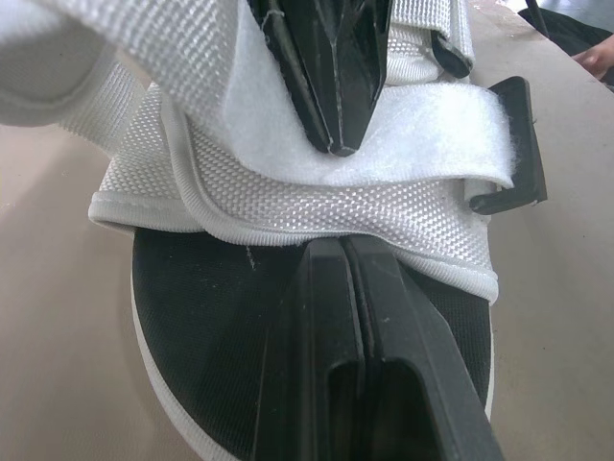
Which one is closer to the lens, pixel 416,92 or pixel 349,93, in this image? Pixel 349,93
Taking depth into account, what's the distance between the fuzzy hook-and-loop strap at 432,134 and pixel 143,426? Around 9.8 cm
What's the camera depth reading for pixel 432,22? Around 10.8 cm
